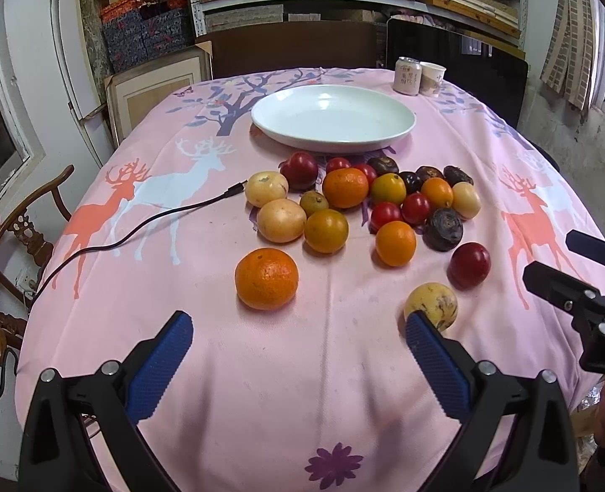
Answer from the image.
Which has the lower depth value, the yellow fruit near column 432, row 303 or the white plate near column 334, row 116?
The yellow fruit.
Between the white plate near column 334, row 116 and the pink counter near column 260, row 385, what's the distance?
0.400 m.
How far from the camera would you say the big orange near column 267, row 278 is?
0.170 m.
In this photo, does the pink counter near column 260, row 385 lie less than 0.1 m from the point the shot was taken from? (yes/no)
No.
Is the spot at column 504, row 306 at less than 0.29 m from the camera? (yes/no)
Yes.
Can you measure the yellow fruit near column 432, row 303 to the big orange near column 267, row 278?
0.113 m.
